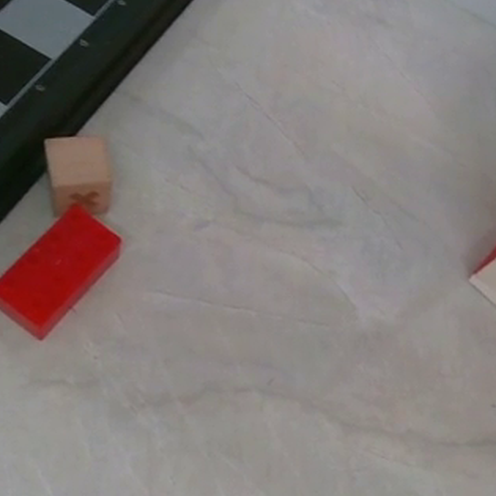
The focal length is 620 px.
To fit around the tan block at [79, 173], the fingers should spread 3.1 cm.
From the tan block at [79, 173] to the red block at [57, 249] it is 4.1 cm.
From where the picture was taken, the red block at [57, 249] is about 30.5 cm away.
